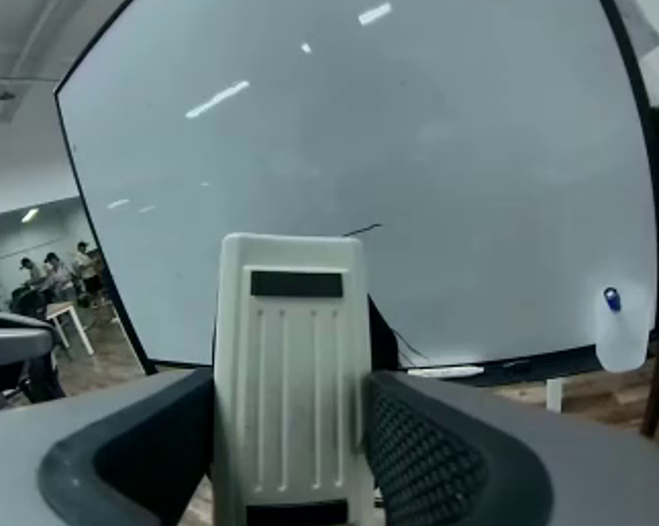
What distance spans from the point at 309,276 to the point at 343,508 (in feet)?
0.268

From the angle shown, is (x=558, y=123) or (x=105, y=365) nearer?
(x=558, y=123)

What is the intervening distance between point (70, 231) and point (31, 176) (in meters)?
1.224

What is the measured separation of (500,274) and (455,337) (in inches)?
4.82

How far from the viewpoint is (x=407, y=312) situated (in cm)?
49.3

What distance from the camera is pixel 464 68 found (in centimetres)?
34.3

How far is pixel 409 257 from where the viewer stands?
46.1 cm

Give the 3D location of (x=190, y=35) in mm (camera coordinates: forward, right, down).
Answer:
(444, -250, -423)

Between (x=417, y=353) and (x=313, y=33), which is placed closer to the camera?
(x=313, y=33)

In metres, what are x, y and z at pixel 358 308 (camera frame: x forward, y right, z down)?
(0.102, 0.010, 0.015)

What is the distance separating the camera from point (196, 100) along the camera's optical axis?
1.602 ft

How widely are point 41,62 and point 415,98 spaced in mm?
4014

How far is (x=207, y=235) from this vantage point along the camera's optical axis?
0.585 meters

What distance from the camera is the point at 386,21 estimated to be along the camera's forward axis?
1.146ft

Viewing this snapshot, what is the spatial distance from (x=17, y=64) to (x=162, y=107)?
355.1 centimetres

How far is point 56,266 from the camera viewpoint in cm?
345.8

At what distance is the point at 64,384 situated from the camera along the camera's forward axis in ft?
8.540

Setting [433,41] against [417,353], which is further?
[417,353]

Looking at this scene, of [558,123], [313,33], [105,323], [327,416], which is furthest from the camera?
[105,323]

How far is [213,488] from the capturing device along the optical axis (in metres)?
0.088

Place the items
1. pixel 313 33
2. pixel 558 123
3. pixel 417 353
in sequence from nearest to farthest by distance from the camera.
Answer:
1. pixel 558 123
2. pixel 313 33
3. pixel 417 353

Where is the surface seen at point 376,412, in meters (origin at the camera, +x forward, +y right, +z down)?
(0.095, 0.016, 0.048)

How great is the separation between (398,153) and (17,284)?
5.466 meters
